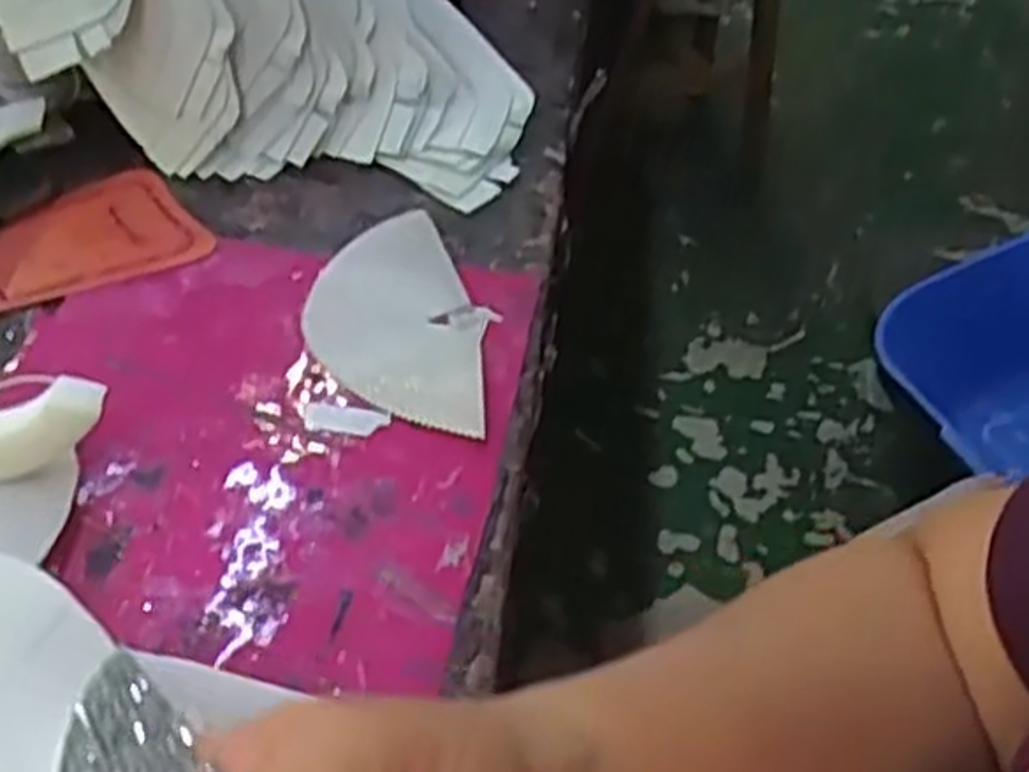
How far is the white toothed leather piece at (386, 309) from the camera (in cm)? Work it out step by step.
Edges: (415, 208), (417, 425)
Physical size ≈ 9.8 cm
Size in pixels = √((417 - 415)² + (425 - 208)²) = 217 px
Focal length ≈ 1150 px
Depth = focal length · physical size / size in pixels = 1150 · 9.8 / 217 = 51.9 cm
